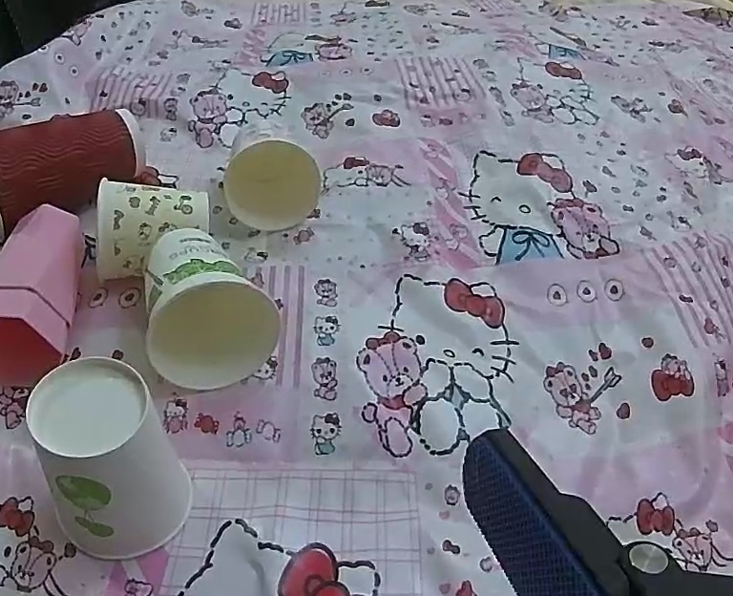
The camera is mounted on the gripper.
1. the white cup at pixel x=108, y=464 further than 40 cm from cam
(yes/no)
no
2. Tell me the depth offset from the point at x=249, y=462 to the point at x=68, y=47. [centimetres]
25.4 cm
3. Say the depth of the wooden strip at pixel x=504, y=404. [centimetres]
No wooden strip in view, so I can't say.
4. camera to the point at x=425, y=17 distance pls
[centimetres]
74.4 cm
